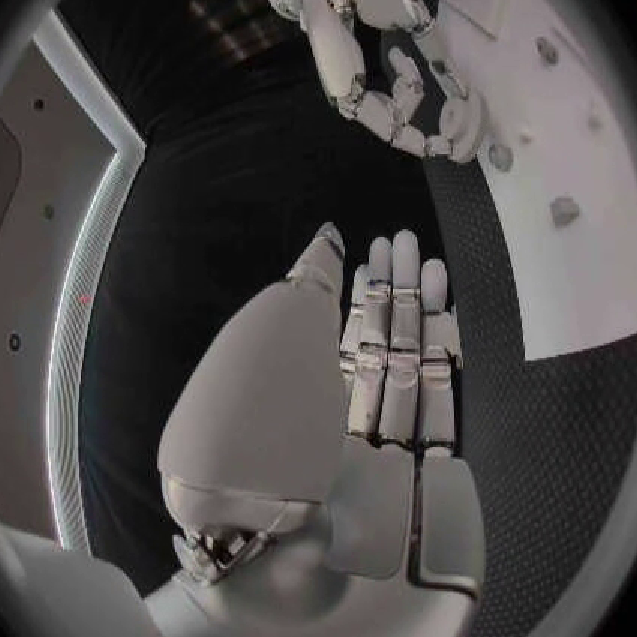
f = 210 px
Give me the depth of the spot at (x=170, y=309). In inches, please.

The camera is 26.5 inches from the spot at (x=170, y=309).

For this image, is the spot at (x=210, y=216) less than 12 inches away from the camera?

No

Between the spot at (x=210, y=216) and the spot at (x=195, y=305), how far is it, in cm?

Close to 33.5 centimeters.

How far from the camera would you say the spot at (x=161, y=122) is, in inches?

The camera is 38.0 inches from the spot at (x=161, y=122).

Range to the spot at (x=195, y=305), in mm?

Roughly 664 millimeters from the viewpoint.

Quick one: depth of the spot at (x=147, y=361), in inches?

Its depth is about 24.5 inches.

